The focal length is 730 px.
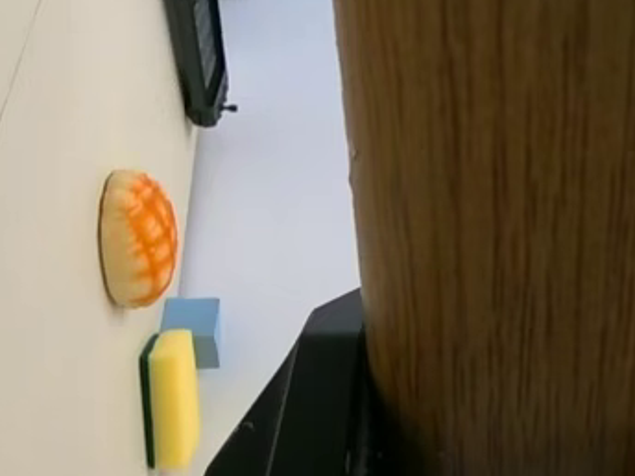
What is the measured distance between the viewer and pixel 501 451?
67 mm

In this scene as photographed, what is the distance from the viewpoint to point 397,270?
62 mm

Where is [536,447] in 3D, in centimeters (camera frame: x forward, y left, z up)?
(6.6, -2.0, -2.0)

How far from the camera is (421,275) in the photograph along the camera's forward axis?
6.0 centimetres

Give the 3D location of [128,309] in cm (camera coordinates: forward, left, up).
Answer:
(54.8, 13.4, -5.1)

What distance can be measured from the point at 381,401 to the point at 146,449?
55.0cm

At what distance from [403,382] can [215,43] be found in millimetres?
694

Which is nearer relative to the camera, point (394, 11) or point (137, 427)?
point (394, 11)

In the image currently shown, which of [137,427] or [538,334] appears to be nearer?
[538,334]

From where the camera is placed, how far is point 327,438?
0.065 meters

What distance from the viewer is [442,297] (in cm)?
6.1

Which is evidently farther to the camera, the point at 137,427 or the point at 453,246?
the point at 137,427

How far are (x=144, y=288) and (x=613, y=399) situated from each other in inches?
17.86

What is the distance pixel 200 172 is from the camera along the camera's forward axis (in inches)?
32.41

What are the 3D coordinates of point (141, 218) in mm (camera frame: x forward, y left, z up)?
(475, 108, 12)

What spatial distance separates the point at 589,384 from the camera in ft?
0.201

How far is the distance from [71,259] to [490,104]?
1.354 feet

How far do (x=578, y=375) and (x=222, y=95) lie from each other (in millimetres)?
731

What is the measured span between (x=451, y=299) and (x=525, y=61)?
0.020 meters

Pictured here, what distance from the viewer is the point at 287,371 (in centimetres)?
7.4

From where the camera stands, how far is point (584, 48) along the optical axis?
0.050m
